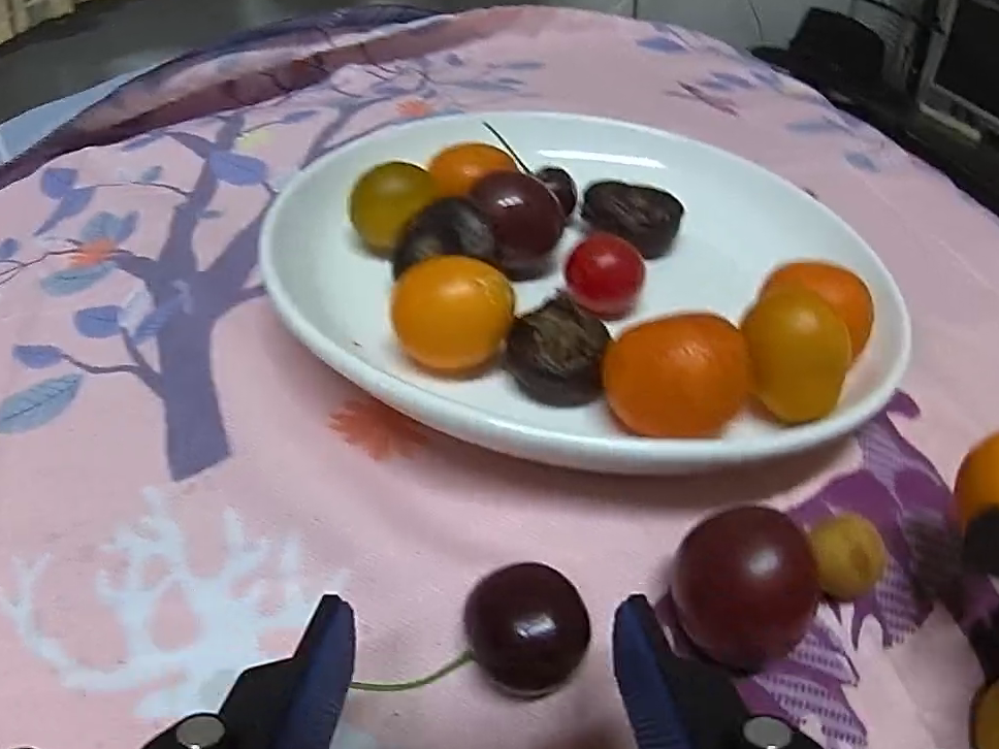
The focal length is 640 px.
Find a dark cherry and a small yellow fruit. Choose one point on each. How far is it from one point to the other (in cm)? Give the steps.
Dark cherry: pixel (526, 627), depth ≈ 13.0 cm
Small yellow fruit: pixel (848, 554), depth ≈ 14.9 cm
Difference in the image plane ≈ 8.9 cm
Depth difference = 14.9 - 13.0 = 1.9 cm
Distance = sqrt(difference in the image plane^2 + depth difference^2) = sqrt(8.9^2 + 1.9^2) = 9.1 cm
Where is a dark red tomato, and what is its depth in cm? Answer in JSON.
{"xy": [744, 581], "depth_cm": 13.1}
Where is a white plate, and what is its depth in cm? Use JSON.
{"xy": [779, 189], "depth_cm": 27.7}
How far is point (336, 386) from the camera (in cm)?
20.6
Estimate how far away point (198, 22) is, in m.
0.747
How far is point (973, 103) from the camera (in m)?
0.949
